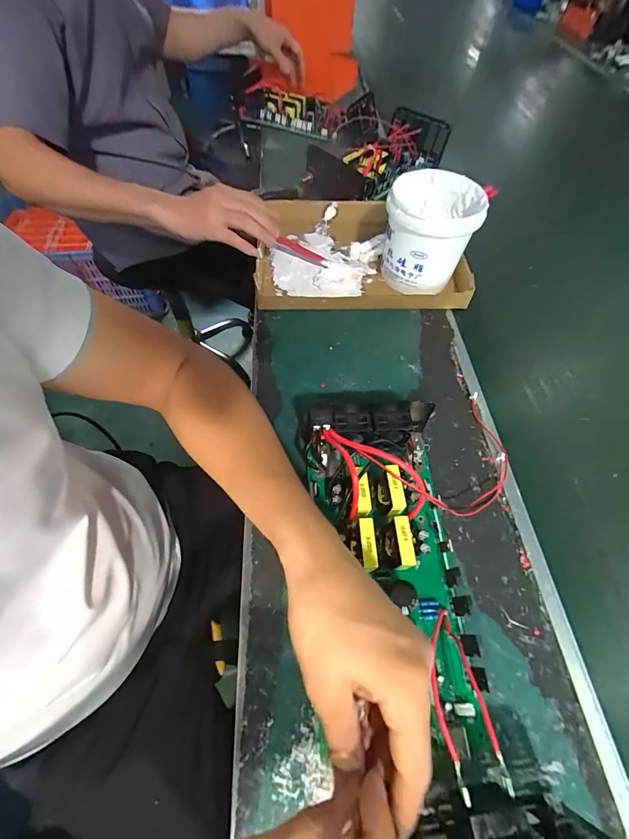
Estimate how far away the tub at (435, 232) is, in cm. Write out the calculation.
Edge pixels: (434, 168), (434, 295)
Physical size ~ 18.0 cm
Apparent size = 295 - 168 = 127 px
Focal length ~ 350 px
Distance from the camera = focal length * physical size / apparent size = 350 * 18.0 / 127 = 49.6 cm
